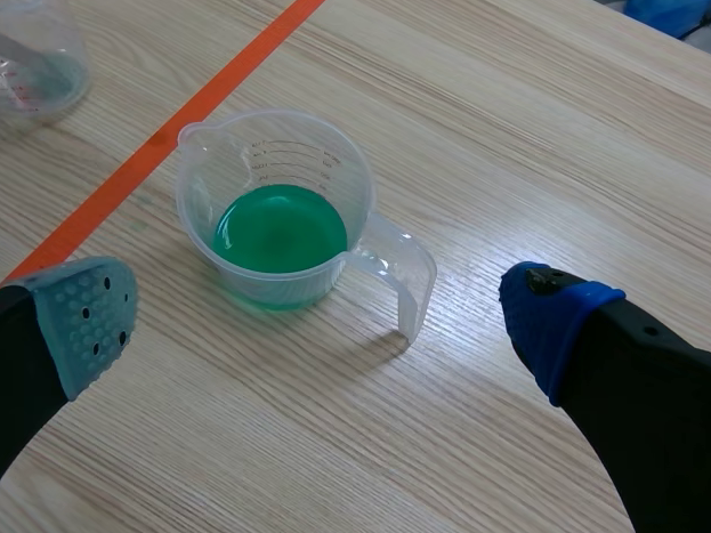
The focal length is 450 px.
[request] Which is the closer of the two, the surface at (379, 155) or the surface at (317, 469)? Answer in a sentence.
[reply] Of the surface at (379, 155) and the surface at (317, 469), the one in front from the camera's view is the surface at (317, 469).
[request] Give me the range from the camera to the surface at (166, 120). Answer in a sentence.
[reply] By my estimate, the surface at (166, 120) is 32.4 cm from the camera.
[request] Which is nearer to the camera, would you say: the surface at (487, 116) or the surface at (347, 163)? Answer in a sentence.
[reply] From the camera's viewpoint, the closer of the surface at (487, 116) and the surface at (347, 163) is the surface at (347, 163).
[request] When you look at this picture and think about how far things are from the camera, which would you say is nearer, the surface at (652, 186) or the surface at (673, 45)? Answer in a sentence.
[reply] Of the surface at (652, 186) and the surface at (673, 45), the shallower in depth is the surface at (652, 186).
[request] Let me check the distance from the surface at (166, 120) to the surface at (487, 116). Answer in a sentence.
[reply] The distance from the surface at (166, 120) to the surface at (487, 116) is 24.8 cm.
